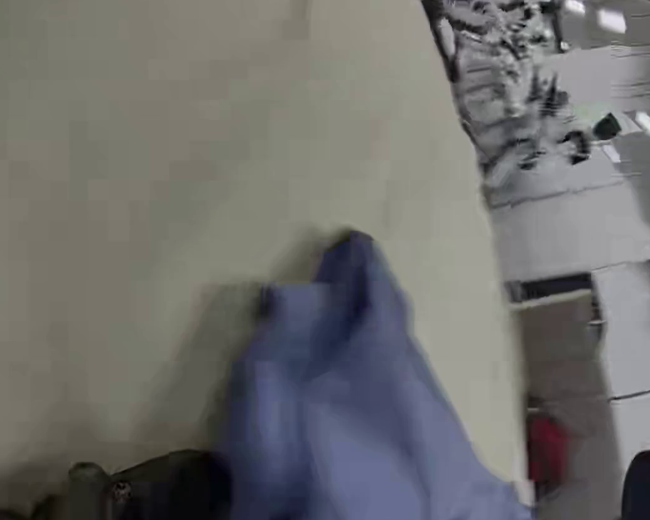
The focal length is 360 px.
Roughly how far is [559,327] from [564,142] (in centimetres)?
159.1

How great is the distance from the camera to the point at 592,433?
0.854m

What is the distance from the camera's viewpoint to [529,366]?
115.7cm

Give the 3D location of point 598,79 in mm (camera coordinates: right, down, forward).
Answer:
(4138, -3108, 4104)

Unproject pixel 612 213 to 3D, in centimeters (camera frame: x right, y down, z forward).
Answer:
(261.0, -48.7, 253.3)

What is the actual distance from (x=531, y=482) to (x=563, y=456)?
152 mm

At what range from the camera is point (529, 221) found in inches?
117.78

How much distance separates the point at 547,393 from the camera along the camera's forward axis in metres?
1.044

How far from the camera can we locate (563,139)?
6.671 ft

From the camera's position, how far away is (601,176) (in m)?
2.827

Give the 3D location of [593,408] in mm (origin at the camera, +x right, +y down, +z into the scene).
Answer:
(901, 526, 913)

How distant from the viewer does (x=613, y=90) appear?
13.423ft

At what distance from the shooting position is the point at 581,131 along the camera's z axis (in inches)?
76.52

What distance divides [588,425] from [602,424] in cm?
5.4

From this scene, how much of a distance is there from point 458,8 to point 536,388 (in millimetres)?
3524

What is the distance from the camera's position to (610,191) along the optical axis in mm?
2662
